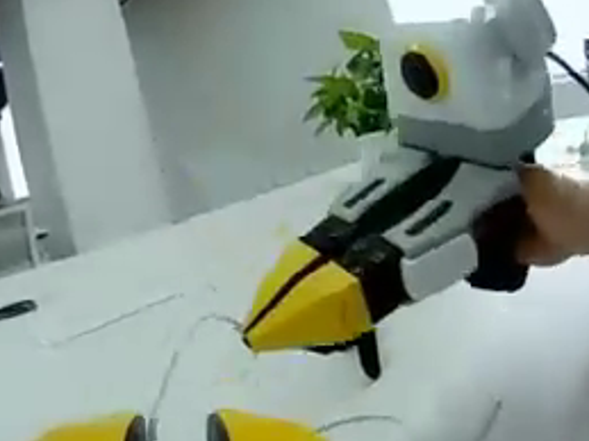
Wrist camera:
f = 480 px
The range from the camera to the point at 130,187 is 9.2 feet.
In this photo, of the point at 103,101 and the point at 158,57, the one closer to the camera is the point at 103,101.
The camera sees the point at 314,23 at a depth of 9.0 feet.
The distance from the point at 314,23 to the point at 296,1 is 0.7 feet.
